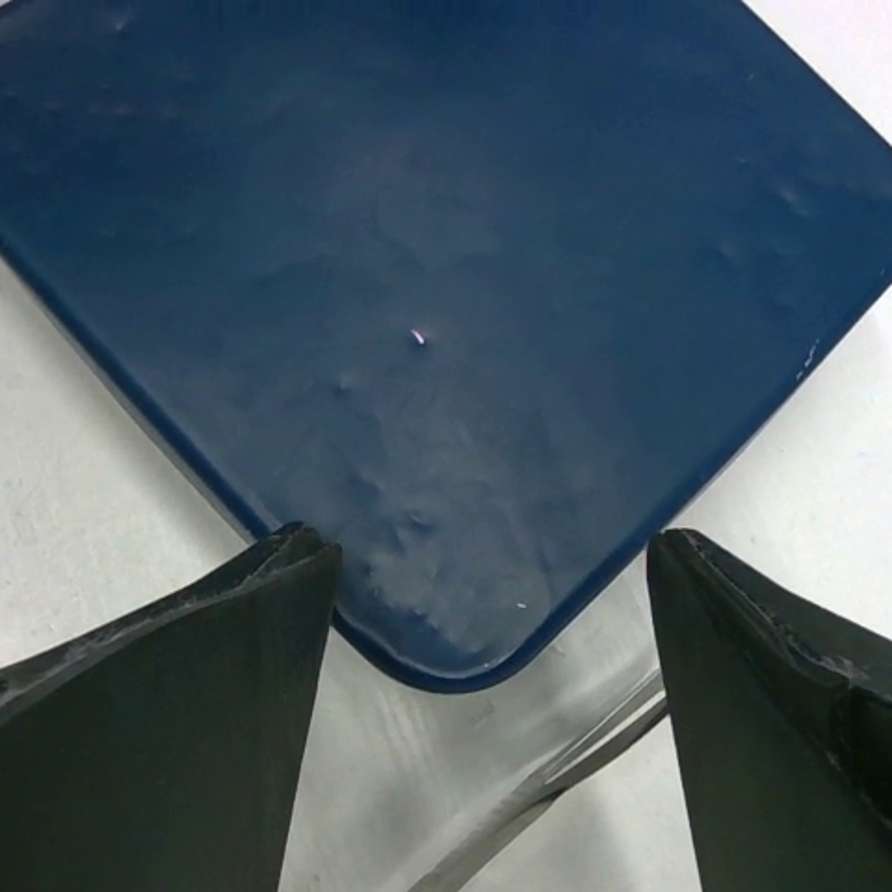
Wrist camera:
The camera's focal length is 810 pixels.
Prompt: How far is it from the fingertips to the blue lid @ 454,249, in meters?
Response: ~0.069 meters

